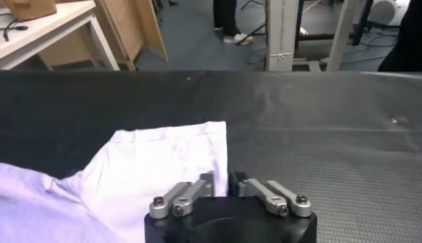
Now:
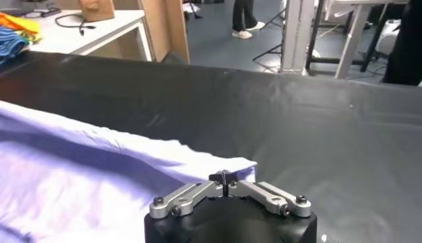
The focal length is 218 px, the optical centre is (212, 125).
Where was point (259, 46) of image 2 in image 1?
[241, 28]
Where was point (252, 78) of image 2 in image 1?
[227, 84]
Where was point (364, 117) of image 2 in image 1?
out of view
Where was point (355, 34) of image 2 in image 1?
[349, 3]
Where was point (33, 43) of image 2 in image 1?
out of view
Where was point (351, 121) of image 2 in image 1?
[406, 156]
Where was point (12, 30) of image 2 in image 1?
out of view
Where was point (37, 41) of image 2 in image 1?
out of view
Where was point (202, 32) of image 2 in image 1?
[178, 19]
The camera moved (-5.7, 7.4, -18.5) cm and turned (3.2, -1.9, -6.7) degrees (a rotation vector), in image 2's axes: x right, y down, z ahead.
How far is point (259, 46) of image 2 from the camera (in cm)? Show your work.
In image 1: (241, 28)
Lens distortion: small
Corrected for the turn = (241, 28) rotated by (-3.2, 1.9, 6.7) degrees = (258, 46)
Shift in x = 258 − 259 = -1 px, too small to triangulate
Depth by eye ≈ 265.1 cm
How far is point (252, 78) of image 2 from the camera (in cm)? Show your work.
In image 1: (227, 84)
Lens distortion: small
Corrected for the turn = (227, 84) rotated by (-3.2, 1.9, 6.7) degrees = (238, 99)
Shift in y = 99 − 78 = 21 px
Pixels from centre = 99 − 125 = -26 px
Depth = (focal length × move down − pixels from centre × move ahead) / shift = (218 × 7.4 − (-26) × (-18.5)) / 21 = (1613.2 − 481) / 21 = 1132.2 / 21 = 53.9 cm
